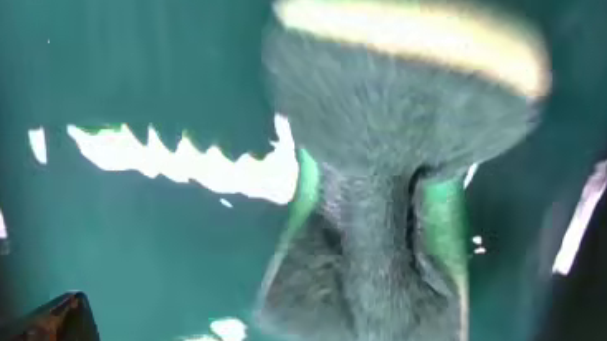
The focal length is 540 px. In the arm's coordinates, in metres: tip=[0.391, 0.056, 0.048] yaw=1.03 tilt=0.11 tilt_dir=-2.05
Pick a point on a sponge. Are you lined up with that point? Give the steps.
Sponge: at (401, 146)
Going straight down, the gripper lands at: (375, 239)
Offset right in the picture ≈ 0.004 m
Offset up in the picture ≈ 0.024 m
Picture right, in the arm's axes = (cos(yaw), sin(yaw)) = (cos(1.03), sin(1.03)) = (0.515, 0.857)
Picture up, in the arm's axes = (-sin(yaw), cos(yaw)) = (-0.857, 0.515)
Move = offset right × picture right + offset up × picture up = 0.004 × (0.515, 0.857) + 0.024 × (-0.857, 0.515) = (-0.019, 0.016) m
New position = tip + move = (0.391, 0.056) + (-0.019, 0.016) = (0.372, 0.072) m
Length of the move = √((-0.019)² + 0.016²) = 0.025 m
Lined up (within 0.02 m)? 0.025 ≥ 0.02, so no
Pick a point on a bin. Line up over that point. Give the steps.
Bin: at (88, 14)
Going straight down, the gripper lands at: (375, 239)
Offset right in the picture ≈ -0.073 m
Offset up in the picture ≈ 0.039 m
Picture right, in the arm's axes = (cos(yaw), sin(yaw)) = (cos(1.03), sin(1.03)) = (0.515, 0.857)
Picture up, in the arm's axes = (-sin(yaw), cos(yaw)) = (-0.857, 0.515)
Move = offset right × picture right + offset up × picture up = -0.073 × (0.515, 0.857) + 0.039 × (-0.857, 0.515) = (-0.071, -0.042) m
New position = tip + move = (0.391, 0.056) + (-0.071, -0.042) = (0.320, 0.014) m
Length of the move = √((-0.071)² + (-0.042)²) = 0.082 m
Lined up already (within 0.02 m)? 0.082 ≥ 0.02, so no
